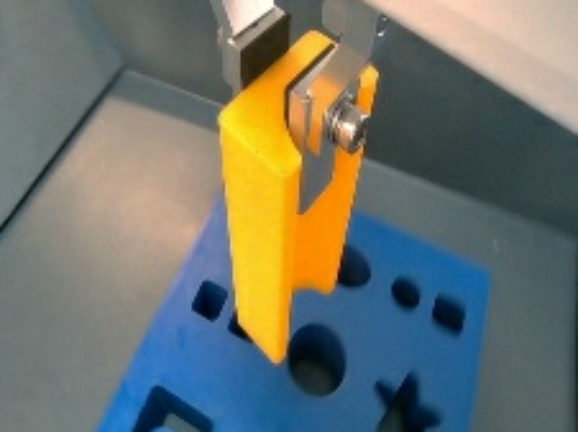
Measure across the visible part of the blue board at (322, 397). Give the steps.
Physical size ≈ 23.9 cm
Endpoints: (127, 372), (470, 417)
Apparent size = √((470 − 127)² + (417 − 372)²) = 346 px
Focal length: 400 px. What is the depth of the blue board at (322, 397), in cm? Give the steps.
Depth = focal length × physical size / apparent size = 400 × 23.9 / 346 = 27.6 cm
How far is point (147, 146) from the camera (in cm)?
45.5
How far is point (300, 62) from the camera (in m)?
0.14
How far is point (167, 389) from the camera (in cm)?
28.2
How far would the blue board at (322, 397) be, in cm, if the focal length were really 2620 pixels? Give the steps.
Depth = focal length × physical size / apparent size = 2620 × 23.9 / 346 = 181.0 cm
